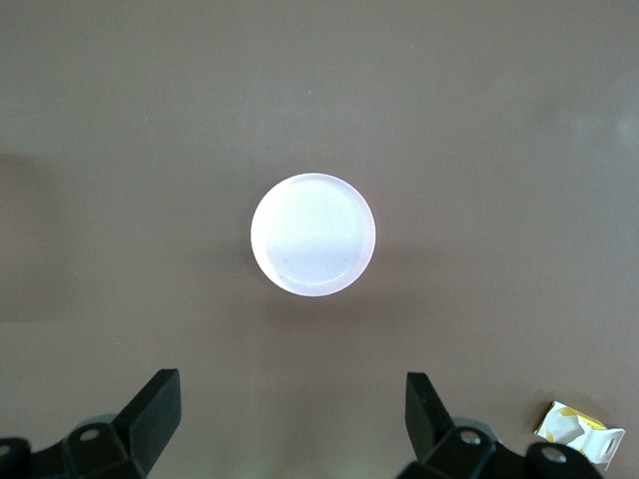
Gripper needs to face the plate at (314, 224). What's the shift across and up/down (millimeters)? Number only. Use signs: + is left and up. -> -3, +36
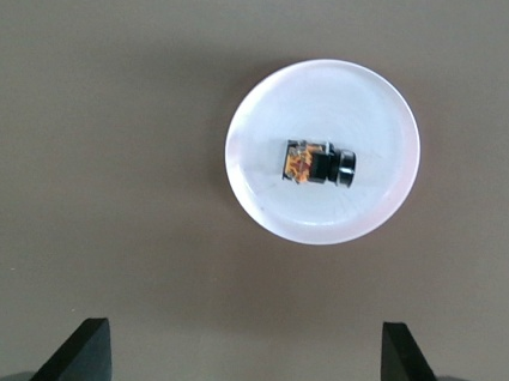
Gripper needs to face the plate at (334, 102). What's the shift across and up/down (millimeters)? Number only. Use signs: + is left and up. -> -64, +86
